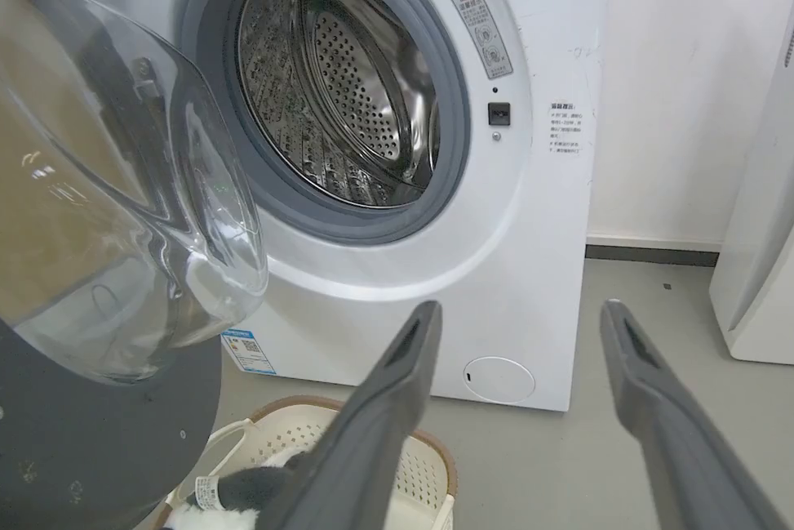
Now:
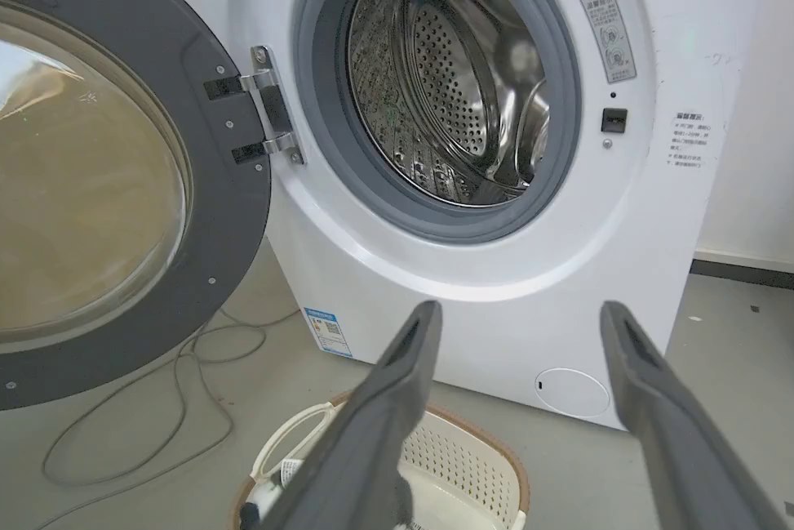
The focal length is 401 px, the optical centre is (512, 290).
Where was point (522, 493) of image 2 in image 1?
[450, 478]
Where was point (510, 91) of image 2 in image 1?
[417, 95]
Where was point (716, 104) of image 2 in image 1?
[584, 94]
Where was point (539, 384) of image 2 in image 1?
[468, 375]
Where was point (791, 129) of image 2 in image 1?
[680, 120]
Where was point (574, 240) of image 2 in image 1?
[480, 231]
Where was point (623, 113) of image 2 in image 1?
[506, 106]
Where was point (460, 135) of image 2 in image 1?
[373, 141]
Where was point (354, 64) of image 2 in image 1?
[251, 73]
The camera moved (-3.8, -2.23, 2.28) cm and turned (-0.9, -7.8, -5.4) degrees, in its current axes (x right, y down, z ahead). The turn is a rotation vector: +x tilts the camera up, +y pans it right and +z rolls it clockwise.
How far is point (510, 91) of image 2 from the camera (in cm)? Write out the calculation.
In image 1: (417, 95)
Lens distortion: small
Corrected for the turn = (417, 95) rotated by (0.9, 7.8, 5.4) degrees = (491, 86)
Disparity in x = 491 - 510 = -19 px
Pixels from centre = 491 - 512 = -21 px
Depth = (focal length * move right - pixels from centre * move ahead) / disparity = (401 * (-3.8) - (-21) * 2.28) / (-19) = (-1523.8 - (-47.88)) / (-19) = -1475.92 / (-19) = 77.7 cm
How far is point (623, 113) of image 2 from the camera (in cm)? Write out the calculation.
In image 1: (506, 106)
Lens distortion: small
Corrected for the turn = (506, 106) rotated by (0.9, 7.8, 5.4) degrees = (579, 99)
Disparity in x = 579 - 623 = -44 px
Pixels from centre = 579 - 512 = 67 px
Depth = (focal length * move right - pixels from centre * move ahead) / disparity = (401 * (-3.8) - 67 * 2.28) / (-44) = (-1523.8 - 152.76) / (-44) = -1676.56 / (-44) = 38.1 cm
